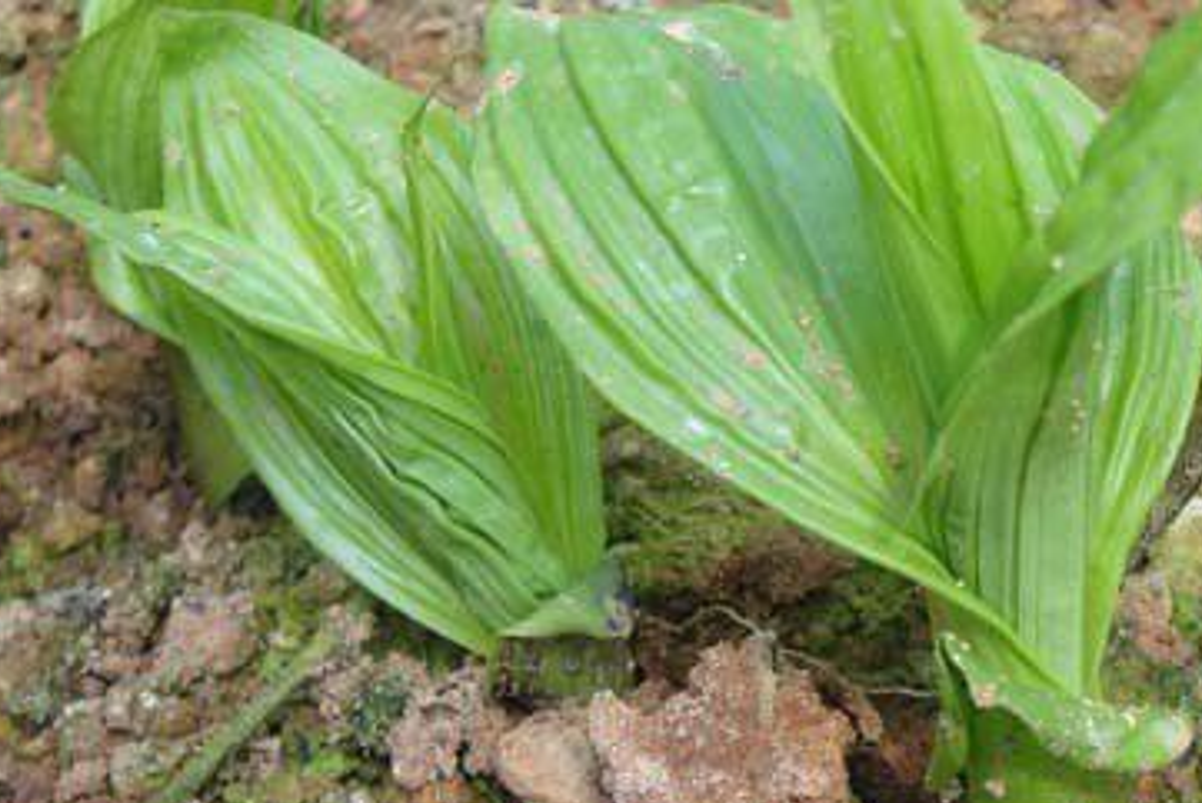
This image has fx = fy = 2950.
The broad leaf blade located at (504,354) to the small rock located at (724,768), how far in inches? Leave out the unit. 2.0
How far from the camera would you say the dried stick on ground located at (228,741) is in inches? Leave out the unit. 12.9
